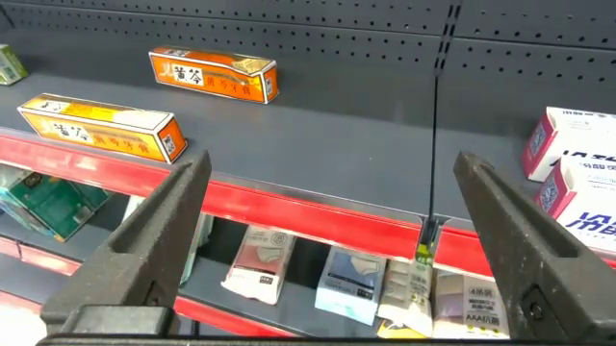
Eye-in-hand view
the spot at pixel (547,86) range from camera - 43.9 cm
camera proximity the orange boxes at (101,125) vs the upright divider at (435,125) - the orange boxes
lens-to-spot at pixel (201,299) distance - 64.2 cm
the spot at pixel (297,310) depth - 64.0 cm
